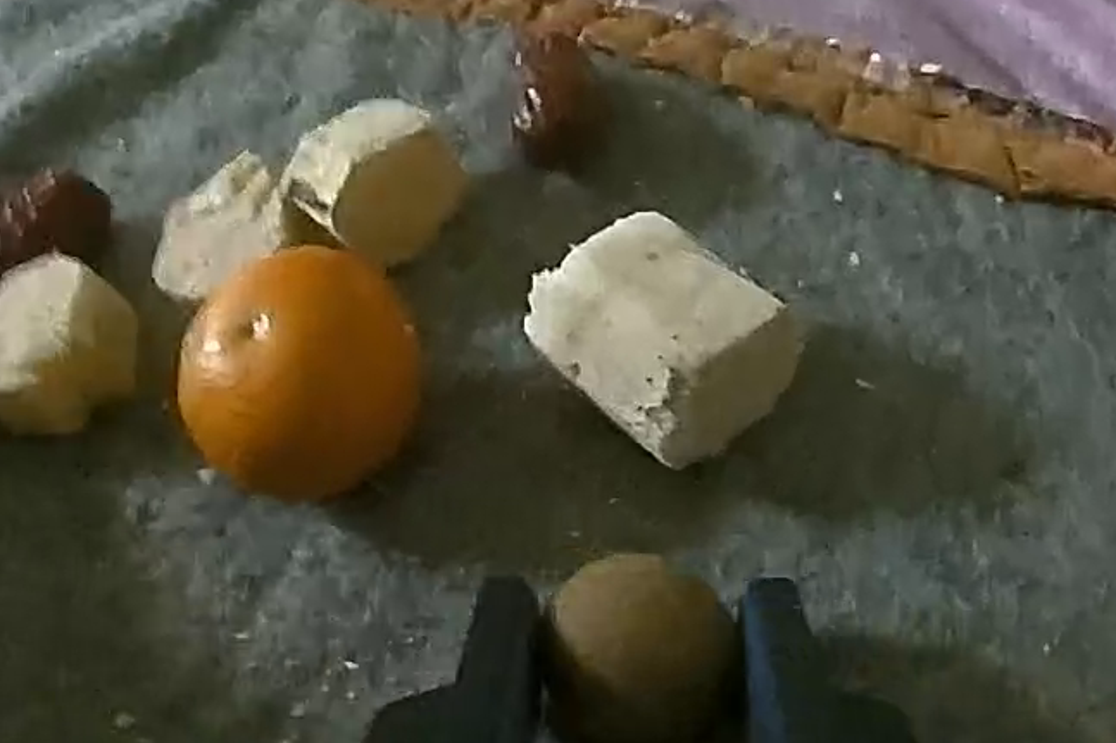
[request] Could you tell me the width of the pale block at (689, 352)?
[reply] 33 mm
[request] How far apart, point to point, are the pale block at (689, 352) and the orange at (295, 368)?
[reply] 49 mm
